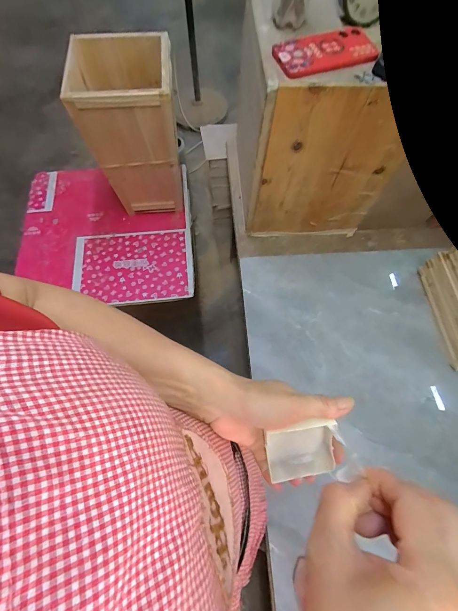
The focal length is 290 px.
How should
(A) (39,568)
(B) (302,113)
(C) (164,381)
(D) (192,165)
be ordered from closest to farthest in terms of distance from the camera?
(A) (39,568)
(C) (164,381)
(B) (302,113)
(D) (192,165)

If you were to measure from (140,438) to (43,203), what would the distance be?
122.3cm

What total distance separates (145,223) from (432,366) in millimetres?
977

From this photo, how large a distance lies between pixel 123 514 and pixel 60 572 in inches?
1.08

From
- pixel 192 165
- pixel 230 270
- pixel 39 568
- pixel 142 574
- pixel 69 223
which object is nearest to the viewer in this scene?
pixel 39 568

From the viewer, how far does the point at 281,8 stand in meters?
0.483

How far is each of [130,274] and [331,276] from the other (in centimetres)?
66.4

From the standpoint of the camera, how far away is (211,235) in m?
1.517

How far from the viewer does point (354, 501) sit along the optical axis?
7.26 inches

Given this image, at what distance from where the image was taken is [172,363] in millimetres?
286

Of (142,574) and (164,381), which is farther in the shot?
(164,381)

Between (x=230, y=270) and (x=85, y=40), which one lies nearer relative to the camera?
(x=85, y=40)

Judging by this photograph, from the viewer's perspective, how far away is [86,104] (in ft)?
2.239

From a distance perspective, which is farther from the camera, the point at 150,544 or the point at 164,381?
the point at 164,381

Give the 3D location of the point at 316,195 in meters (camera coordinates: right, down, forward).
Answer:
(0.195, -0.245, 0.645)

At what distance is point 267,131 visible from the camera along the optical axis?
50.5 cm

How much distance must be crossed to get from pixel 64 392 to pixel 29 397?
1.5cm

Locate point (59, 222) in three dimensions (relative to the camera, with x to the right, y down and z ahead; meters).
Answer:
(-0.618, -0.301, 1.052)

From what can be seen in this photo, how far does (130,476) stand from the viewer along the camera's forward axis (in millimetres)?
144

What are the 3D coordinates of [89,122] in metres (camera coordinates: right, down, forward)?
(-0.354, -0.465, 0.733)

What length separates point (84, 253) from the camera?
1.013m

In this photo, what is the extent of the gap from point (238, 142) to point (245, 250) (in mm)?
332

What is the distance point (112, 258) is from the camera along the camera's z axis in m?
1.014
